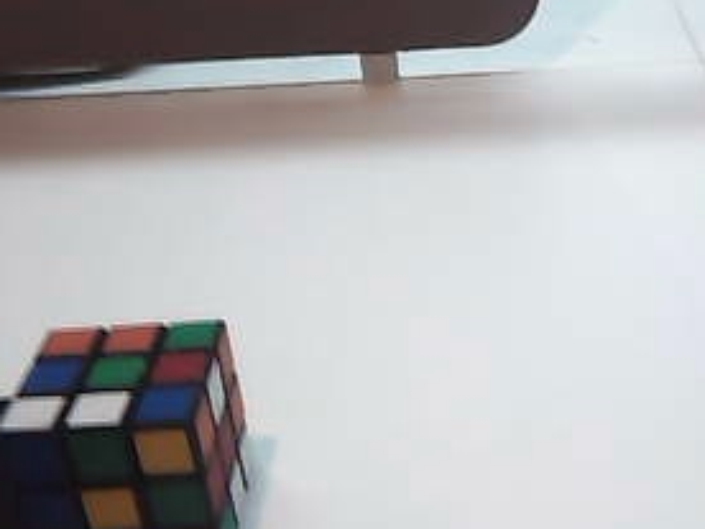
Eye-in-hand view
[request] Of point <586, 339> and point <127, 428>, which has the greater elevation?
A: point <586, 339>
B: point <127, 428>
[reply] B
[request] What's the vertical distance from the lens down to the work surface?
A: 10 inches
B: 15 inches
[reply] A
